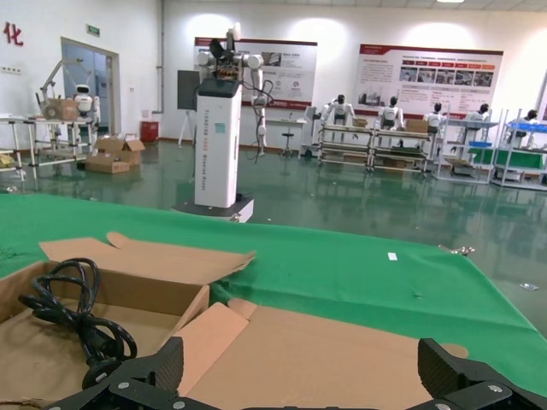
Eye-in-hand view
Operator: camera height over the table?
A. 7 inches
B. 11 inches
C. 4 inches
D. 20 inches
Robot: B
